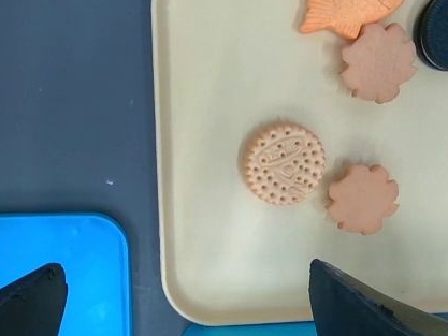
Taking rightward in the camera view as positive, is the sideways position of the round dotted orange cookie at pixel column 283, row 166 minus that of the gripper positive or negative? Answer in JSON. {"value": "positive"}
Would the flower-shaped orange cookie at pixel column 381, row 57 be left of centre in a horizontally flipped copy of this image? Answer in JSON. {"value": "yes"}
Taking error as where the robot ended minus where it should be, in image x increasing rightward: if it should be at the flower-shaped orange cookie at pixel column 381, row 57 but ended at the round dotted orange cookie at pixel column 283, row 166, is the error negative or positive? Answer in JSON. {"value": "negative"}
